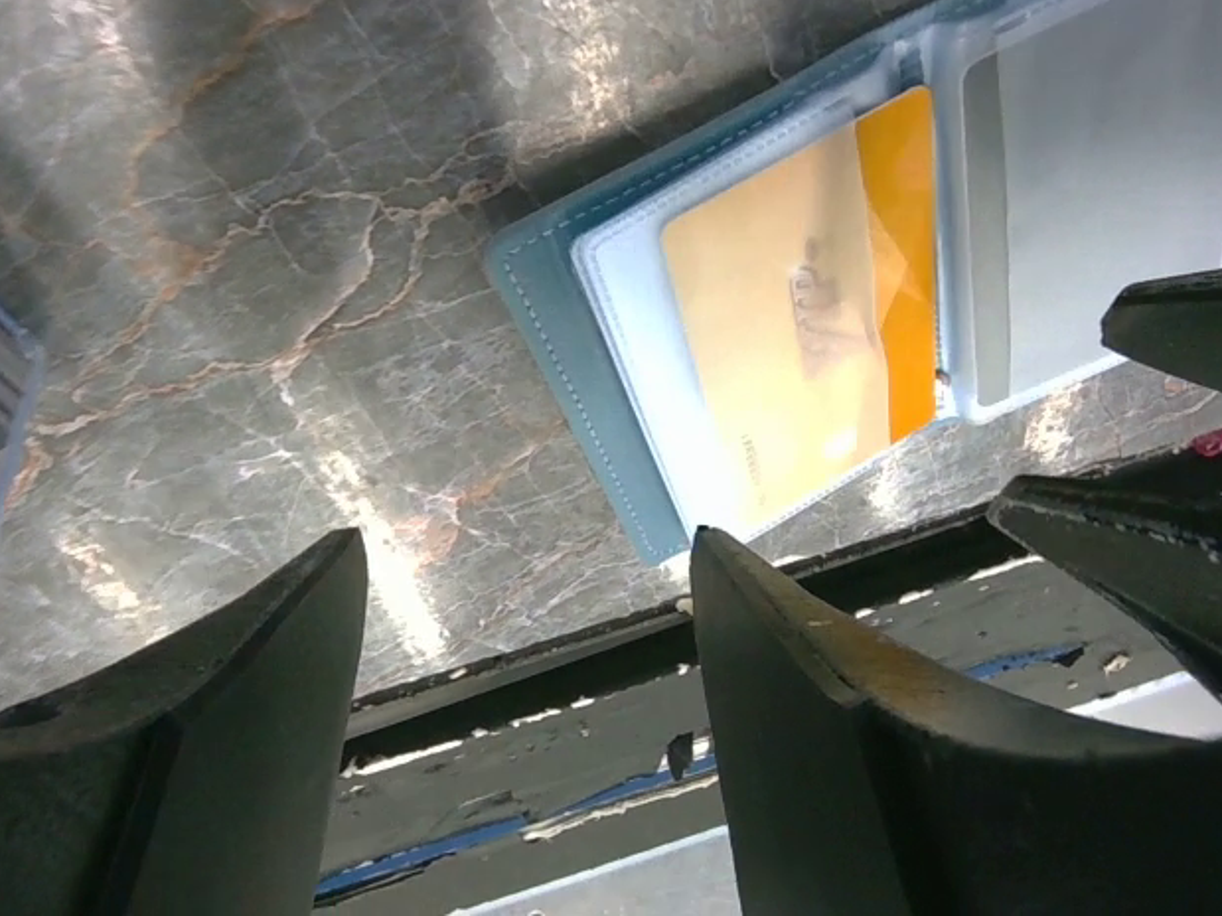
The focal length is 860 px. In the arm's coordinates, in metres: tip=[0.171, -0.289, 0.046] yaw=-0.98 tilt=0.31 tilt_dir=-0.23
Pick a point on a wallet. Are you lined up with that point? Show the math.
Wallet: pixel (1132, 85)
Where the gripper would land: (484, 416)
Gap right in the picture ≈ 0.126 m
Gap up in the picture ≈ 0.060 m
Picture right, in the arm's axes = (cos(yaw), sin(yaw)) = (cos(-0.98), sin(-0.98)) = (0.557, -0.830)
Picture up, in the arm's axes = (-sin(yaw), cos(yaw)) = (0.830, 0.557)
Move = gap right · picture right + gap up · picture up = 0.126 · (0.557, -0.830) + 0.060 · (0.830, 0.557) = (0.120, -0.071) m
New position = tip + move = (0.171, -0.289) + (0.120, -0.071) = (0.291, -0.360) m
Distance to move = √(0.120² + (-0.071)²) = 0.139 m
Lined up (within 0.02 m)? 0.139 ≥ 0.02, so no
